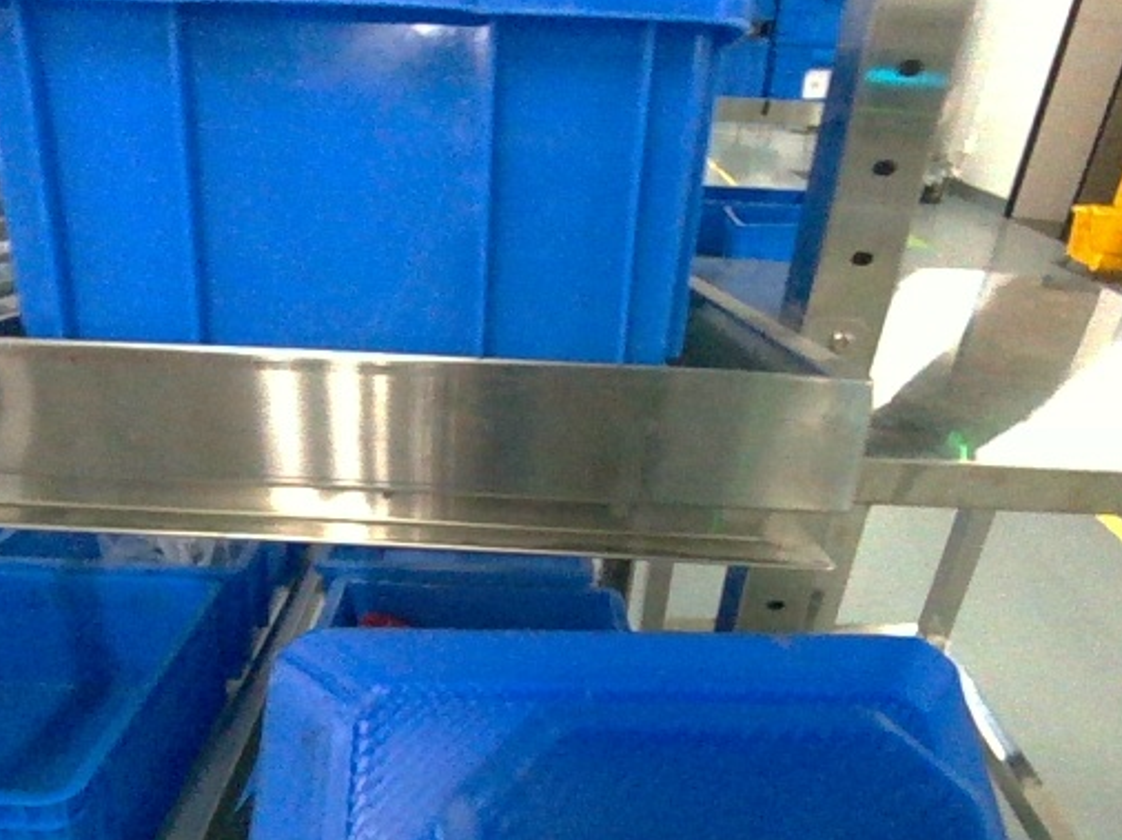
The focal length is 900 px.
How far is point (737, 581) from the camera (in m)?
0.661
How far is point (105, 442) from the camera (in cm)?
43.9
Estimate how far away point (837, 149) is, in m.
0.499
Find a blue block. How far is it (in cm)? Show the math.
Position in the image: (389, 169)
Edge pixels: (3, 177), (697, 177)
Apparent size = 697 - 3 = 694 px
Physical size ~ 31.3 cm
Distance = focal length * physical size / apparent size = 900 * 31.3 / 694 = 40.6 cm
